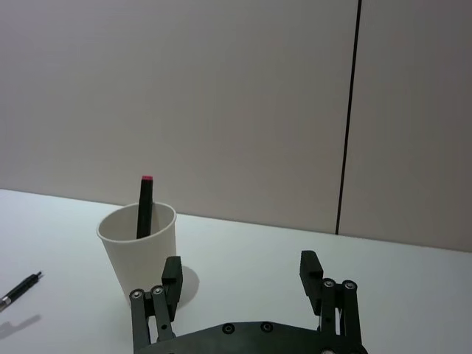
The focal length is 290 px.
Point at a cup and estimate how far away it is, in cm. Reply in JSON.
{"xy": [139, 247], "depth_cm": 30.2}
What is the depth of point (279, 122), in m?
0.446
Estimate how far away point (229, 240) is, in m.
0.487
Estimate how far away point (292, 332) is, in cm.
11.2
